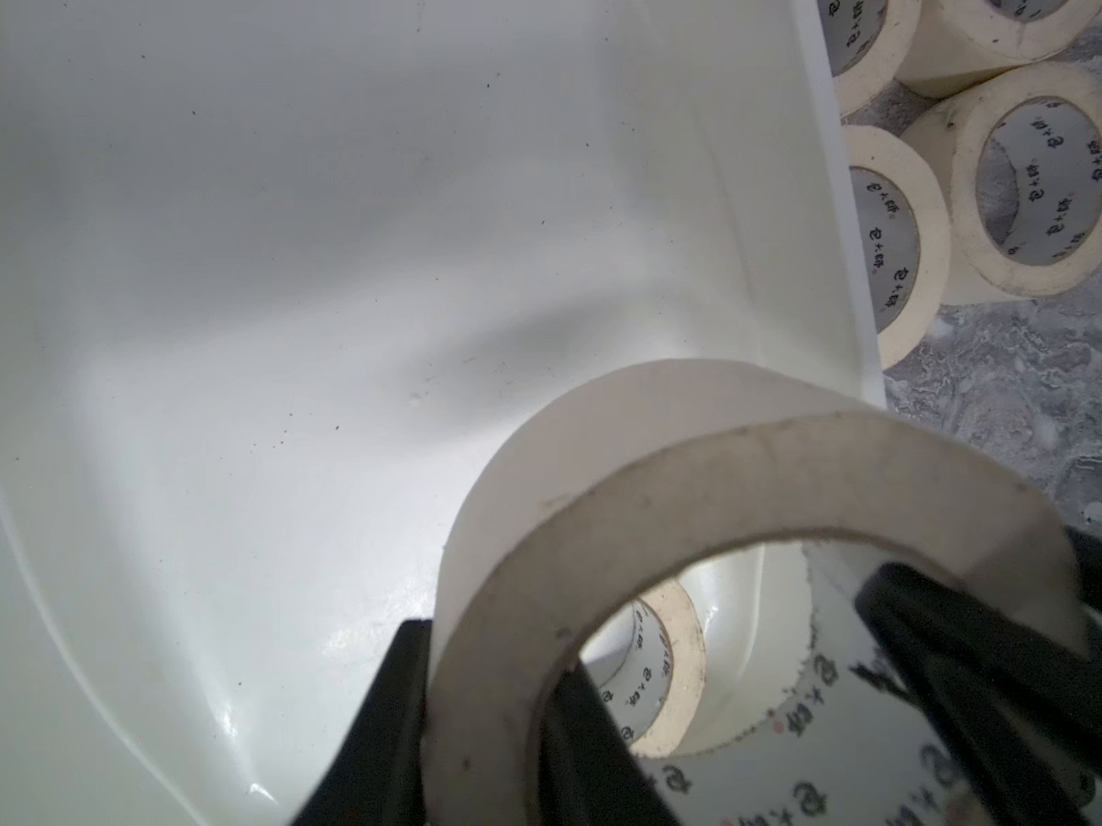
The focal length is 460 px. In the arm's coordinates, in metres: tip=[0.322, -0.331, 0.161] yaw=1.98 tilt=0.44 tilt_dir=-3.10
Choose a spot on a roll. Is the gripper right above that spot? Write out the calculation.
Roll: at (976, 38)
Going straight down, the gripper lands at: (483, 649)
Gap right in the picture ≈ 0.263 m
Gap up in the picture ≈ 0.202 m
Picture right, in the arm's axes = (cos(yaw), sin(yaw)) = (cos(1.98), sin(1.98)) = (-0.398, 0.917)
Picture up, in the arm's axes = (-sin(yaw), cos(yaw)) = (-0.917, -0.398)
Move = gap right × picture right + gap up × picture up = 0.263 × (-0.398, 0.917) + 0.202 × (-0.917, -0.398) = (-0.290, 0.161) m
New position = tip + move = (0.322, -0.331) + (-0.290, 0.161) = (0.032, -0.170) m
Length of the move = √((-0.290)² + 0.161²) = 0.332 m
Lined up (within 0.02 m)? 0.332 ≥ 0.02, so no
